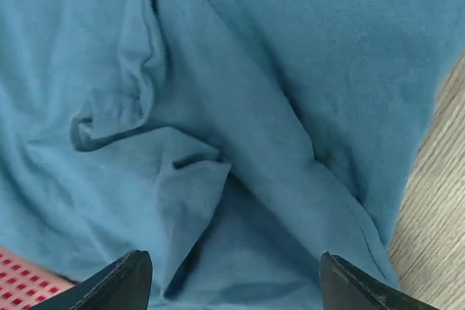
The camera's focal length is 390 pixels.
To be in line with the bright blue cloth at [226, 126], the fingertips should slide 0.4 cm to the left.
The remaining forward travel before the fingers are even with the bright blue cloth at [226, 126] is 5.5 cm.
